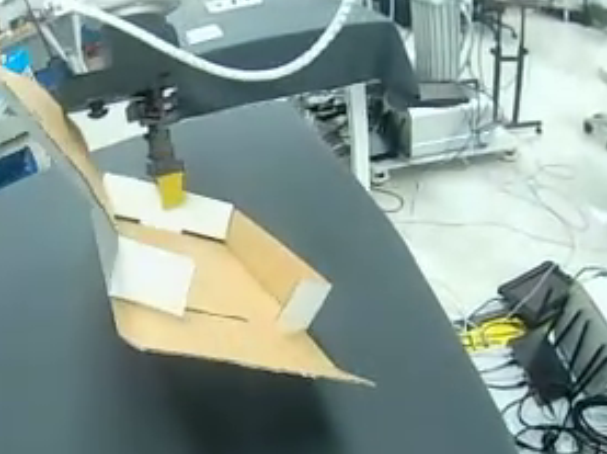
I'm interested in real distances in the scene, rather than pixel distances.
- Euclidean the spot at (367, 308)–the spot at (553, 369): 90.3 centimeters
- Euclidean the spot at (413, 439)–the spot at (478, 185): 172.9 centimeters
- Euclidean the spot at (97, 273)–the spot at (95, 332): 9.8 centimeters
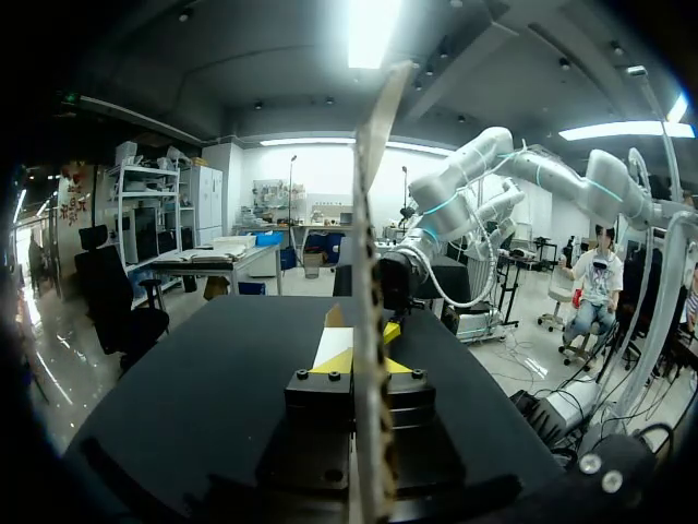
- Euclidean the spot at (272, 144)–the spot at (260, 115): 76.2 centimeters
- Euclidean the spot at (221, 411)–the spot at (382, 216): 464.1 centimeters
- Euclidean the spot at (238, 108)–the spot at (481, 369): 530.7 centimeters
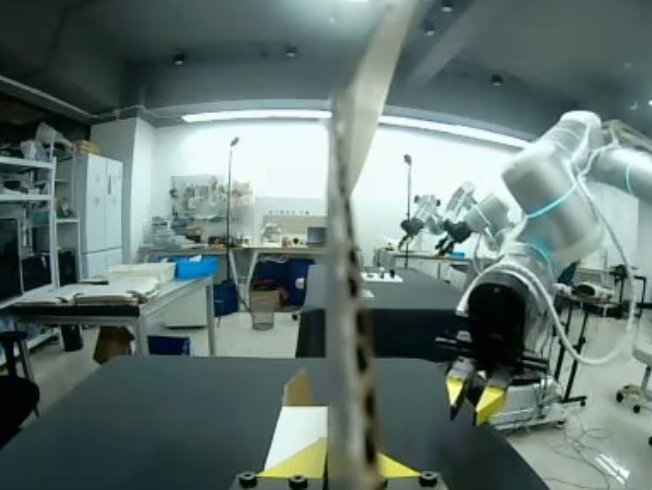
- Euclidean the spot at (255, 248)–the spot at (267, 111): 177.5 centimeters
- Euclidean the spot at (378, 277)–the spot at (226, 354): 161.0 centimeters
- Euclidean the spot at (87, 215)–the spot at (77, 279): 65.2 centimeters
